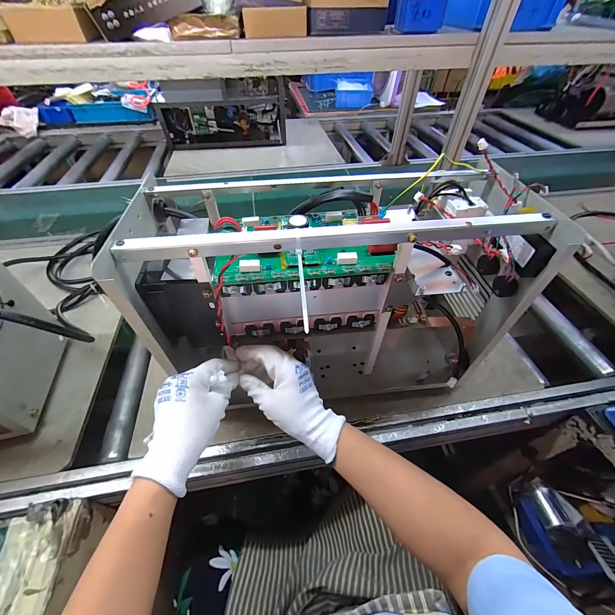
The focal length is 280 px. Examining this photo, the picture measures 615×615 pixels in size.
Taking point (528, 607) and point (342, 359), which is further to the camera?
point (342, 359)

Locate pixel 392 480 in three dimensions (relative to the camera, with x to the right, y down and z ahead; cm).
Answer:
(9.2, 18.9, 30.9)

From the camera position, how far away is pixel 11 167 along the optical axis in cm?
134.3

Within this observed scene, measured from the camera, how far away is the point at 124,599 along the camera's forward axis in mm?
235

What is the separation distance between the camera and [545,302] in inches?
25.73

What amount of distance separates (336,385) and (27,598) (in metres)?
0.444

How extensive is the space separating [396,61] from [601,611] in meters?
1.275

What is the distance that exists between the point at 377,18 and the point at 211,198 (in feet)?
2.109

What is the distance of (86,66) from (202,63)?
0.231 metres

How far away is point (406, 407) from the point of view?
475 millimetres

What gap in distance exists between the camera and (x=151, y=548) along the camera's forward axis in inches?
10.08

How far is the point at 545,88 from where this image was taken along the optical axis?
183.8 centimetres

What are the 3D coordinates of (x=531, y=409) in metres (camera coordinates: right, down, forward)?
(0.379, 0.172, 0.481)

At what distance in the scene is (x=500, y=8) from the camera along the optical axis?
0.607 meters

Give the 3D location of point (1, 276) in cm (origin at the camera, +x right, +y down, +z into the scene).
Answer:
(-47.2, -4.7, 43.8)

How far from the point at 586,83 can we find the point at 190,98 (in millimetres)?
2060

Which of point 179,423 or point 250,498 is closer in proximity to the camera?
point 179,423

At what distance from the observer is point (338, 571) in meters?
0.458

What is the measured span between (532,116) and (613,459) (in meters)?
2.099

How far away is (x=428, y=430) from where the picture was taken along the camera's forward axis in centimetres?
45.1

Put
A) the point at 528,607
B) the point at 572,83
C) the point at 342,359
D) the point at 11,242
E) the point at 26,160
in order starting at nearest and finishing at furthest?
1. the point at 528,607
2. the point at 342,359
3. the point at 11,242
4. the point at 26,160
5. the point at 572,83

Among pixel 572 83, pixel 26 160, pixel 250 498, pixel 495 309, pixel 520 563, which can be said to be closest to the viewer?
pixel 520 563
